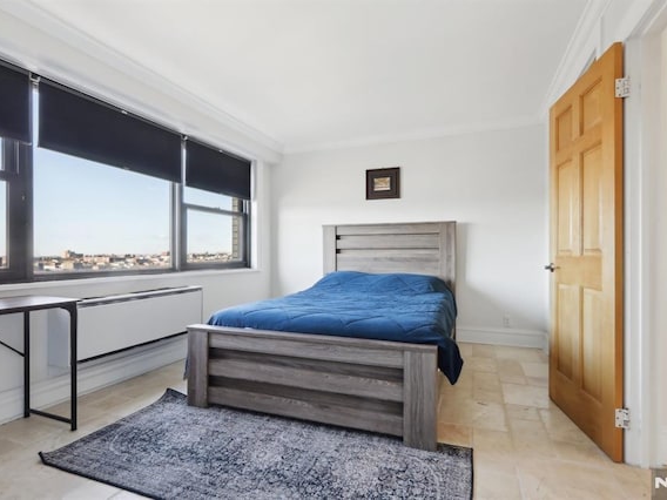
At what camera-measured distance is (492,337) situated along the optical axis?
342 cm

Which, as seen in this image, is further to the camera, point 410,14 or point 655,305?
point 410,14

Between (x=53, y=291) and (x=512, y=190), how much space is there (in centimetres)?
383

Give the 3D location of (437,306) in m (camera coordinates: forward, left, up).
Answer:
(2.28, -0.71, -0.39)

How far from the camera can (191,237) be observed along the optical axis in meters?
3.43

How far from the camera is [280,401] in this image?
192 centimetres

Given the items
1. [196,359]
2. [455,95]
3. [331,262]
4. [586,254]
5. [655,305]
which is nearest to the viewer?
[655,305]

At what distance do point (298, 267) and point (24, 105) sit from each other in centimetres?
279

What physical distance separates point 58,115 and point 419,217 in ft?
10.1

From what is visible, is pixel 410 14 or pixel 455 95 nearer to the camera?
pixel 410 14

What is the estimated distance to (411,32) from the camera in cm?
203

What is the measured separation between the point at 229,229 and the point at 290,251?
2.54 feet

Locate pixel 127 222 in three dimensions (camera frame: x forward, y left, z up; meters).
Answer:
(2.85, 1.66, 0.22)

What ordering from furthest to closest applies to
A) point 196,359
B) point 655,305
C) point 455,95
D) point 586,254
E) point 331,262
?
point 331,262 → point 455,95 → point 196,359 → point 586,254 → point 655,305

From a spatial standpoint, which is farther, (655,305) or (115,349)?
(115,349)

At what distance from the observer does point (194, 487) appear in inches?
54.7

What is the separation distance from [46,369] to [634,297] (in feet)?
10.5

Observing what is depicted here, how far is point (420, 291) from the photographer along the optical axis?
3005 millimetres

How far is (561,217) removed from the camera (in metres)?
2.02

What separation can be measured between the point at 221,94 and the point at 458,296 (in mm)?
2958

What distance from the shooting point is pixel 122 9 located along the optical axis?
191 cm

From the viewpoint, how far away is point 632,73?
1.44 metres

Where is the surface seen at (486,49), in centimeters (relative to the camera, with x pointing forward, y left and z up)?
(219, -101, 131)
